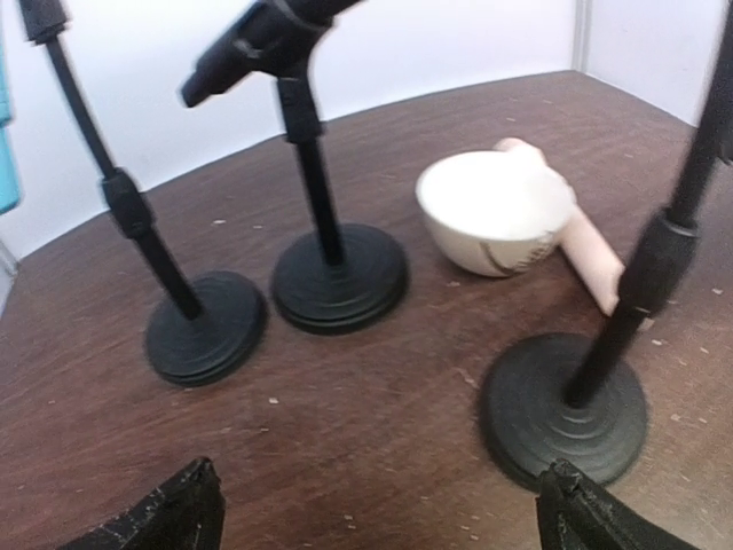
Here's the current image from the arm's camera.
In terms of distance to the camera, between the point at [630, 274] and the point at [354, 418] the larger belongs to the point at [354, 418].
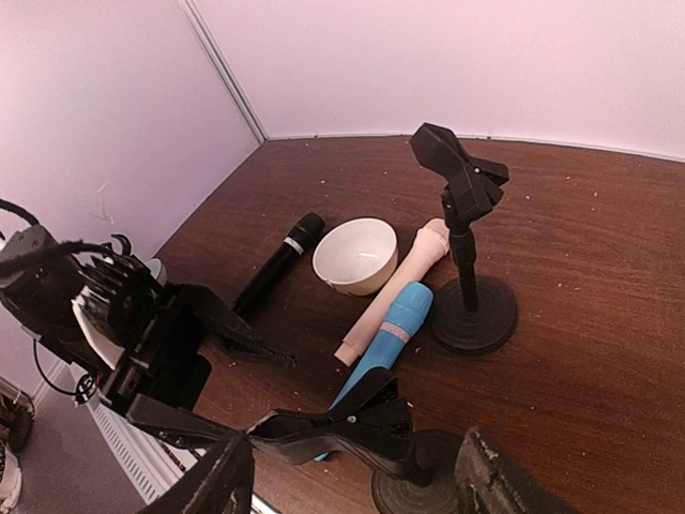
In terms of distance to the camera, between the point at [606, 437] and the point at [428, 58] the larger belongs to the point at [428, 58].
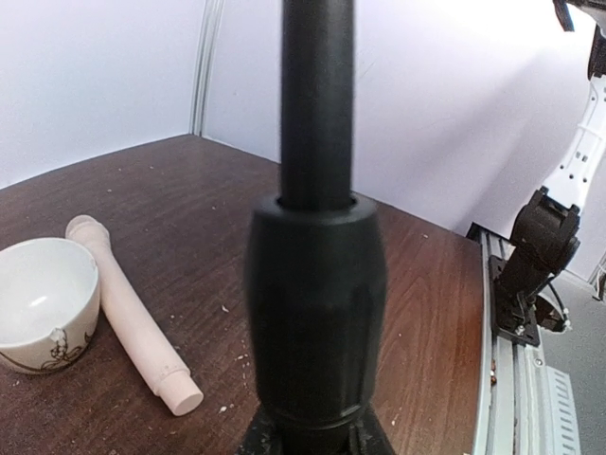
In terms of distance to the camera, between the point at [542, 292] and the point at [466, 100] the larger belongs to the point at [466, 100].
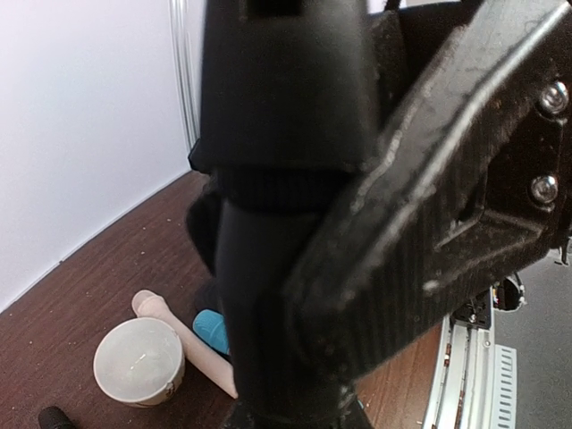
In terms of distance to the camera, between the point at [70, 146] and the point at [425, 104] the larger belongs to the point at [70, 146].
